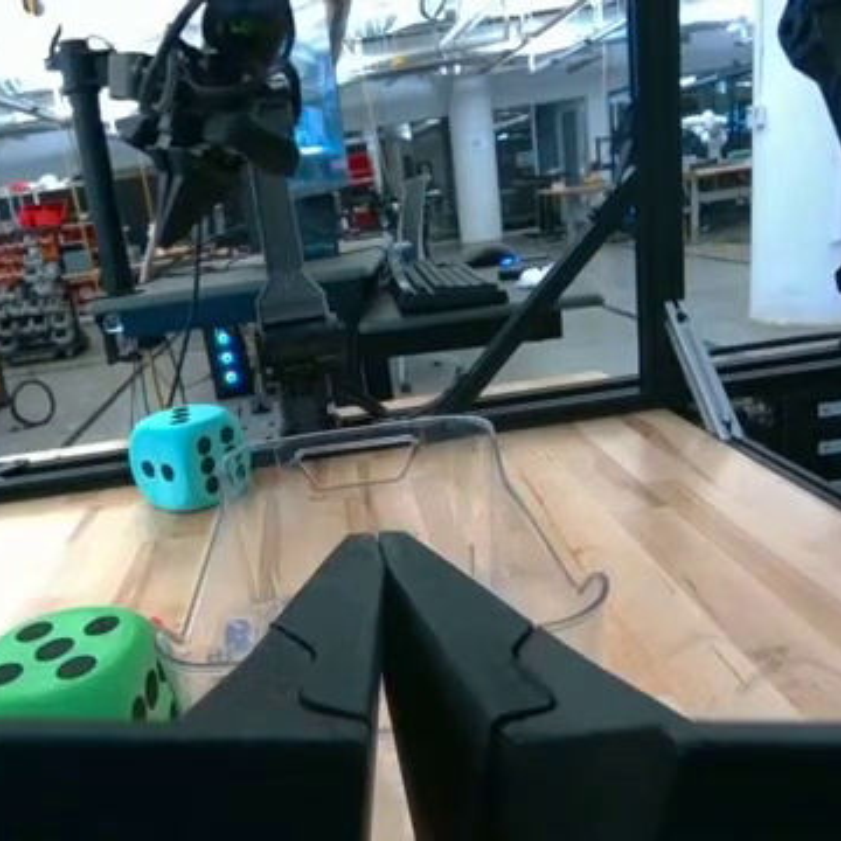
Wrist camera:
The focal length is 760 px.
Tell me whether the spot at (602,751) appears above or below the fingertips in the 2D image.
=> The spot at (602,751) appears below the fingertips in the 2D image.
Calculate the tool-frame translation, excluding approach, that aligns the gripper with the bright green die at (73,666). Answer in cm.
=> Go 11.1 cm left and 14.8 cm down.
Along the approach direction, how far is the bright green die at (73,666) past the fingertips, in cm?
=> I'd say 16.7 cm.
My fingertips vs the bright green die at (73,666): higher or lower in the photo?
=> The fingertips are higher in the photo.
